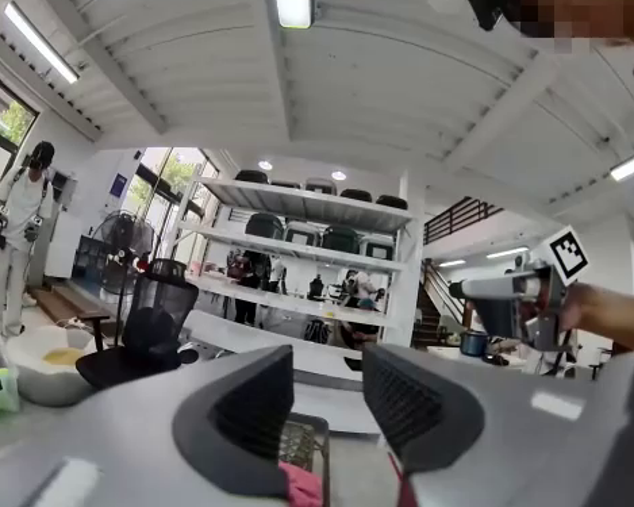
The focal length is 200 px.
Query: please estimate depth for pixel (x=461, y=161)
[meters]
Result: 1.85 meters.
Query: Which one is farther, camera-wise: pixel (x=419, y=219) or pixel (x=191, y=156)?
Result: Pixel (x=191, y=156).
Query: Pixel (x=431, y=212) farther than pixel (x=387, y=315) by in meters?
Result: 3.88 meters.
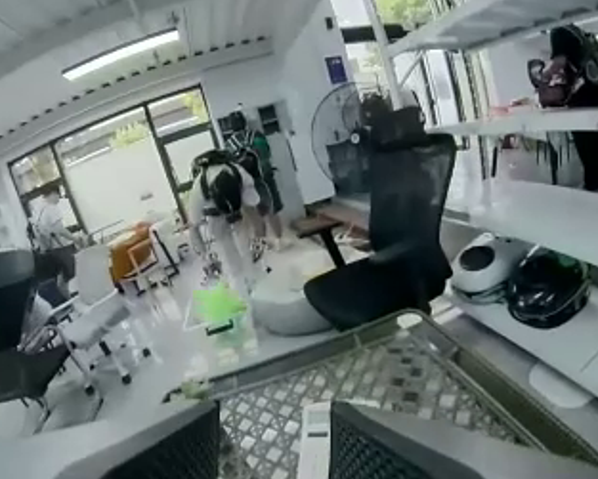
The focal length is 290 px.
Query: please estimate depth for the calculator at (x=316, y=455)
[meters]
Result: 0.35 meters.
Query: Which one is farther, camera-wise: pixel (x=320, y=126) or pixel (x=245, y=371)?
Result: Pixel (x=320, y=126).
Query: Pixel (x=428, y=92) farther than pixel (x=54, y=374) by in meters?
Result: 4.27 meters.
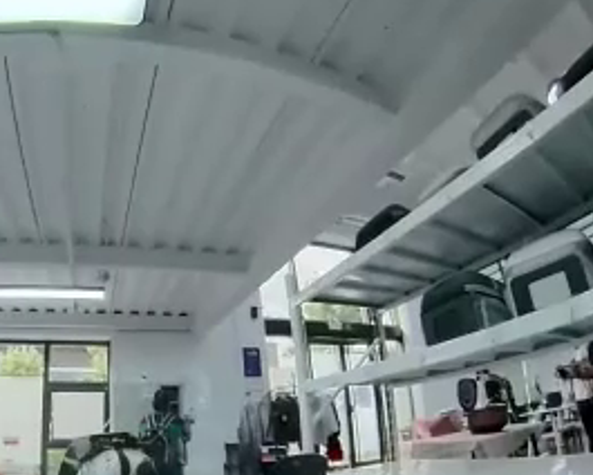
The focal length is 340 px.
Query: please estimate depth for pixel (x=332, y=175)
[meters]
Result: 2.49 meters.
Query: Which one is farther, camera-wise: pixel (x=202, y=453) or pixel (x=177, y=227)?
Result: Pixel (x=202, y=453).
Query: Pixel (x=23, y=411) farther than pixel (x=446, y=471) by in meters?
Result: 1.73 meters.
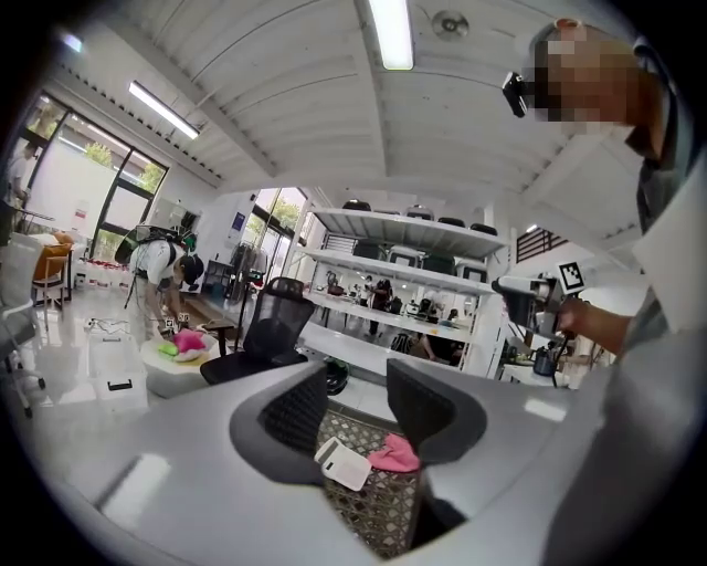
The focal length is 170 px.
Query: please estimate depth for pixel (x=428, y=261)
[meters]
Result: 1.43 meters.
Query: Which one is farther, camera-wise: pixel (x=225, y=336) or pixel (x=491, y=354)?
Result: Pixel (x=225, y=336).
